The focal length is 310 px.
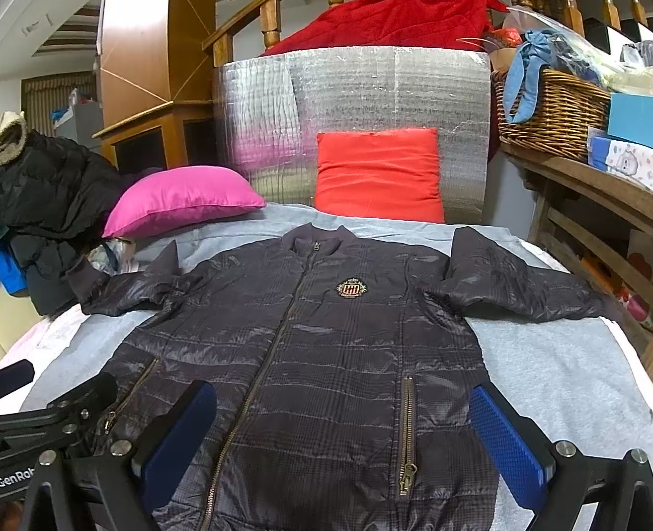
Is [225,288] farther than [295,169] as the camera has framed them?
No

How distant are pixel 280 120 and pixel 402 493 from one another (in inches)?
42.08

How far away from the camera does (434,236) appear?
0.683 m

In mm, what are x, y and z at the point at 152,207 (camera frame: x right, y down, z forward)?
(-379, -132, 583)

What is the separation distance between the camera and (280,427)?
0.251m

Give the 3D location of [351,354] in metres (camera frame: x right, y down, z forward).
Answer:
(0.028, 0.101, 0.338)

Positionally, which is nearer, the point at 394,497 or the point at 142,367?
the point at 394,497

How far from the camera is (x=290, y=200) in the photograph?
110.3 centimetres

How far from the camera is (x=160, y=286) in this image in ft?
1.497

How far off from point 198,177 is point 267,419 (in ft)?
1.905

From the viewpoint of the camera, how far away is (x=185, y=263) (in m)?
0.643

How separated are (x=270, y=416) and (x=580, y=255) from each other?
1086 mm

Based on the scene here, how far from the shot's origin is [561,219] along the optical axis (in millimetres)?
779

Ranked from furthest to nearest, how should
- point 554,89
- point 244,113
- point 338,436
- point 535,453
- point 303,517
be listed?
point 244,113 > point 554,89 > point 338,436 > point 303,517 > point 535,453

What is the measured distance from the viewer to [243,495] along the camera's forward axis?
0.190 m

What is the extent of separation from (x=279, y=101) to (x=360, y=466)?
1.051m

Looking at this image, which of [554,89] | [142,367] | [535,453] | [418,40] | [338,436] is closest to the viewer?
[535,453]

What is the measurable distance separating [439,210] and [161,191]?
722 millimetres

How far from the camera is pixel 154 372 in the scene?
0.338 meters

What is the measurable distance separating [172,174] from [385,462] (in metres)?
0.716

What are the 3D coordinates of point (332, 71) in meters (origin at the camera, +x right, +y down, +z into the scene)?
(0.013, -0.639, 0.863)

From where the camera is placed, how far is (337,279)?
1.649ft

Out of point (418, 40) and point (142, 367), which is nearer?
point (142, 367)
